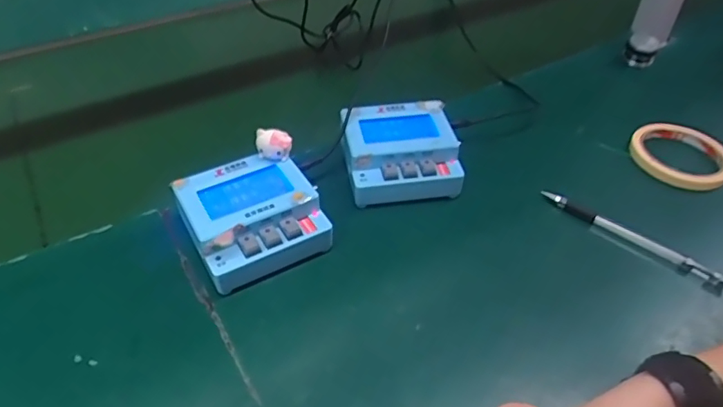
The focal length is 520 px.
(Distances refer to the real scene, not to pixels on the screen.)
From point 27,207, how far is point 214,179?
19.9cm

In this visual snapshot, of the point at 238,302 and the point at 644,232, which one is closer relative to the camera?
the point at 238,302

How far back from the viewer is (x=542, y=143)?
1.904ft

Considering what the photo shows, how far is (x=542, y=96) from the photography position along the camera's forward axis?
0.699 metres

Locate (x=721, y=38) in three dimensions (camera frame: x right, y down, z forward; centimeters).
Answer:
(47.9, -21.9, 69.4)

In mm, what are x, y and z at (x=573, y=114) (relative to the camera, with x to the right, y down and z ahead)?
(295, -124, 728)

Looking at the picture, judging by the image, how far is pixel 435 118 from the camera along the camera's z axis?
0.507 m

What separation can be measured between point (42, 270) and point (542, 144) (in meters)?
0.499

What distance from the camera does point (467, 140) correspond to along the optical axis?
21.82 inches

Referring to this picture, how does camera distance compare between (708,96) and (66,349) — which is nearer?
(66,349)

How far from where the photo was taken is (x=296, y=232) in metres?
0.416

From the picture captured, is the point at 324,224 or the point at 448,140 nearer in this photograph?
the point at 324,224

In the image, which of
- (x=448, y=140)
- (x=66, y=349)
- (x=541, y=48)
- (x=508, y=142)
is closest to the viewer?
(x=66, y=349)

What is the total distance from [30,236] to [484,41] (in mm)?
783

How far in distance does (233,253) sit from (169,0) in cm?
63.2

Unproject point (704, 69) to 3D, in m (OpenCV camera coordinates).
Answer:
(0.449, -0.175, 0.684)

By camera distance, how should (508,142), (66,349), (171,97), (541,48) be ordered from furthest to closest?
(541,48) → (171,97) → (508,142) → (66,349)

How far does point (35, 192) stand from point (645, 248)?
564mm

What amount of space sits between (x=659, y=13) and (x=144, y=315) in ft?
2.713

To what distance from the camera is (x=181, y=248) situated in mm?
443

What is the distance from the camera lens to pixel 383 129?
498 mm

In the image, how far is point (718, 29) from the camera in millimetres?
693

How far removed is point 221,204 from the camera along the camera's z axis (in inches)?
16.48
